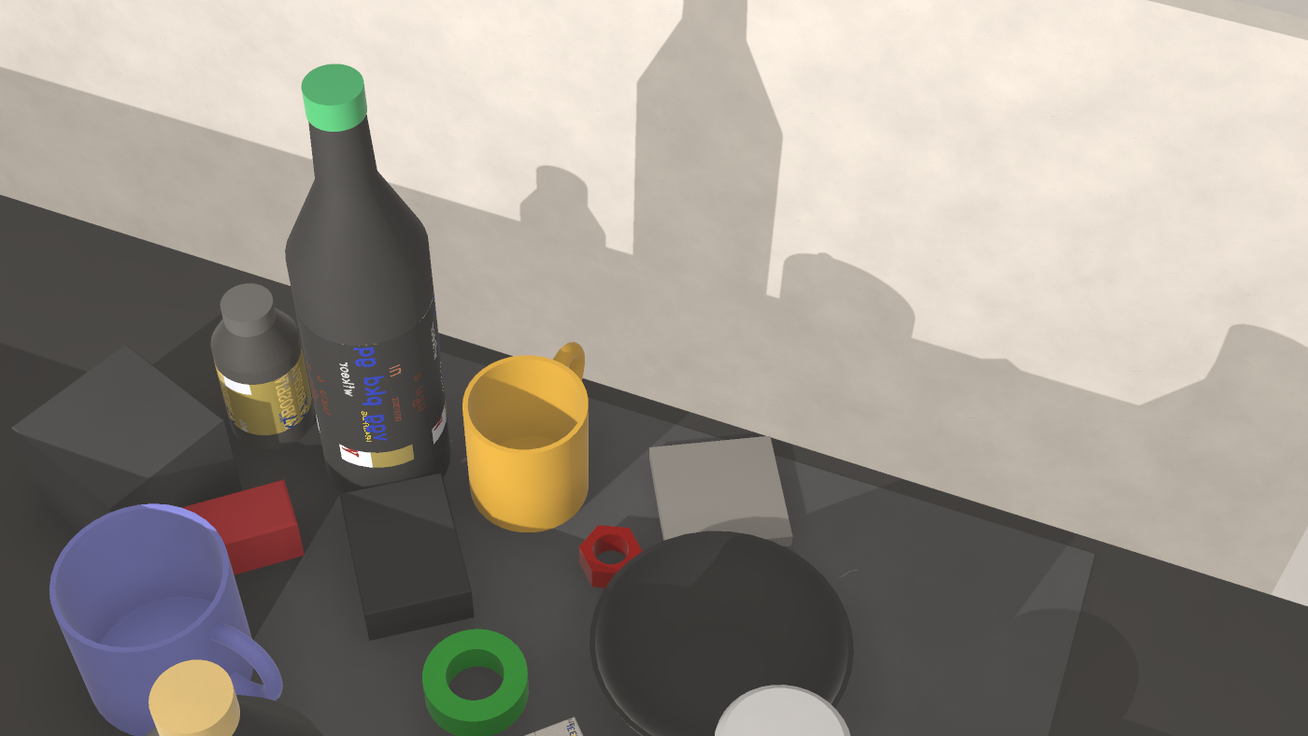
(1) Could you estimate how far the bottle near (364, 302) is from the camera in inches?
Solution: The bottle near (364, 302) sits about 36.9 inches away.
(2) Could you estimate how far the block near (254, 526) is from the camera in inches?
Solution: The block near (254, 526) sits about 40.5 inches away.
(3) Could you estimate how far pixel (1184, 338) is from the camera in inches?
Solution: Pixel (1184, 338) sits about 50.7 inches away.
